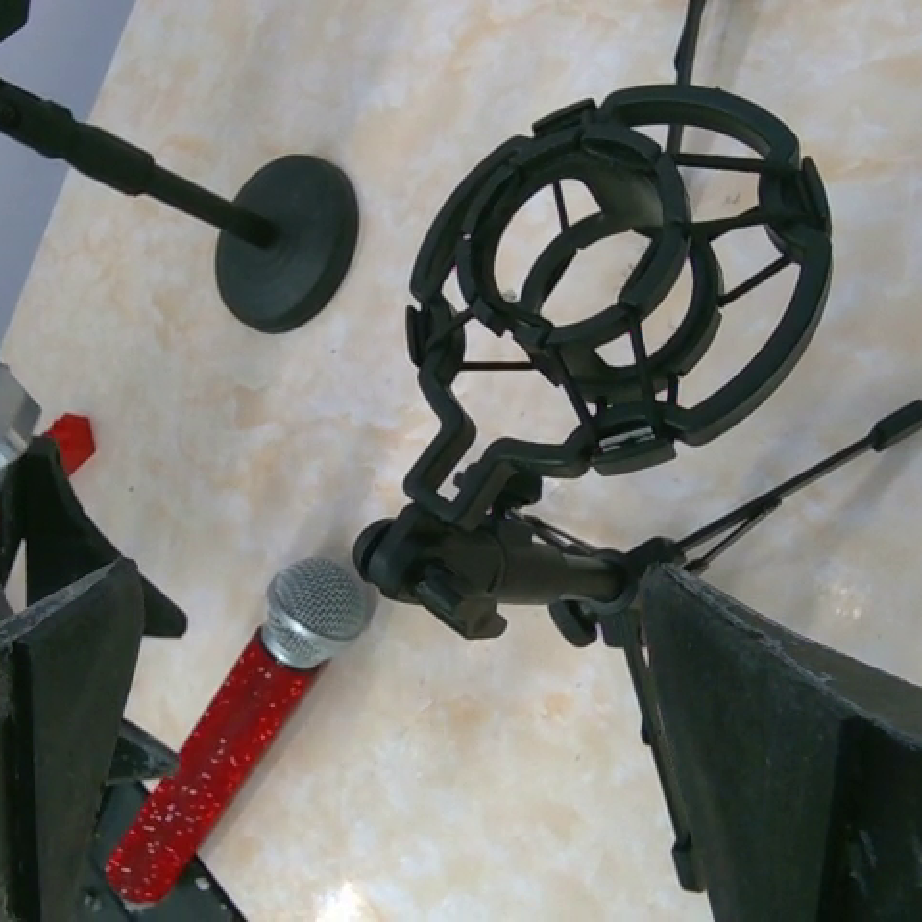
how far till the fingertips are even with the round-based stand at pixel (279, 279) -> Approx. 321mm.
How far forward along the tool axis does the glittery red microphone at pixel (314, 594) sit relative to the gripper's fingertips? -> Approx. 133mm.
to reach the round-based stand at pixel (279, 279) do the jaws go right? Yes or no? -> No.
